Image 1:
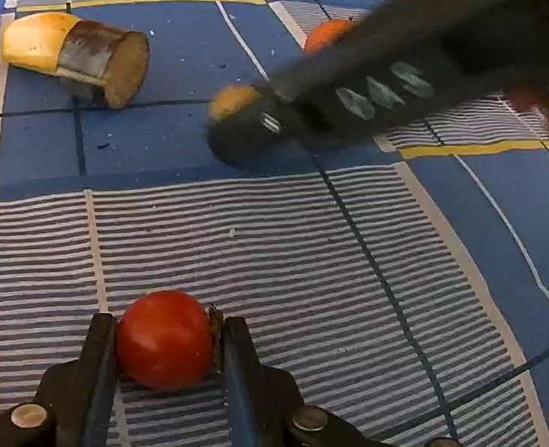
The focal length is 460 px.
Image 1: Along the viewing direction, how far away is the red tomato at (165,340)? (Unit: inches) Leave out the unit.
4.1
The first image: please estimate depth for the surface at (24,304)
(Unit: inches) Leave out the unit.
4.7
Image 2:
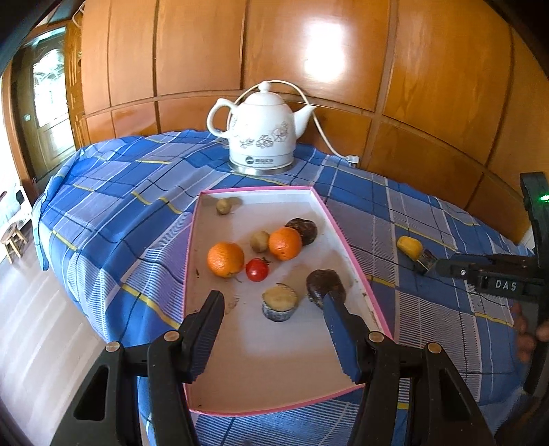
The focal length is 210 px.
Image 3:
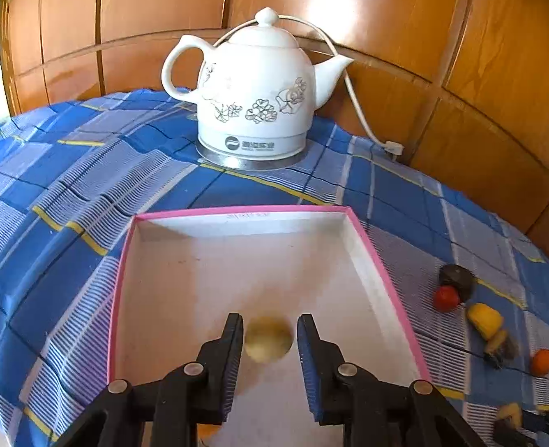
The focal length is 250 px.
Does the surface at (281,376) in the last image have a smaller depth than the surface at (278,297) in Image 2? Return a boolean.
true
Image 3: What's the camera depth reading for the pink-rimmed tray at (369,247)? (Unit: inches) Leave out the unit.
7.6
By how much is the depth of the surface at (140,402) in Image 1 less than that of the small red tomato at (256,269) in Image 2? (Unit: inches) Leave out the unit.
4.4
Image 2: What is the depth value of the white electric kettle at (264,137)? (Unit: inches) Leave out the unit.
14.8
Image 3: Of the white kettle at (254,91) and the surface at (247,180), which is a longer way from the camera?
surface at (247,180)
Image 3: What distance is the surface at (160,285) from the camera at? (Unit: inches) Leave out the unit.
6.7
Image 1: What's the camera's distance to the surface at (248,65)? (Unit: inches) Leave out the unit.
9.1
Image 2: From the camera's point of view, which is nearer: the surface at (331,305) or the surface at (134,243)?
surface at (331,305)
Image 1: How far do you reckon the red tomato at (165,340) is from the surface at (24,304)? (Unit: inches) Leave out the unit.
1.9
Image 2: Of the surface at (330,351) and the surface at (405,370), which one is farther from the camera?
surface at (330,351)
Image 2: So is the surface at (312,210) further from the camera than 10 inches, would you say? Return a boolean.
true
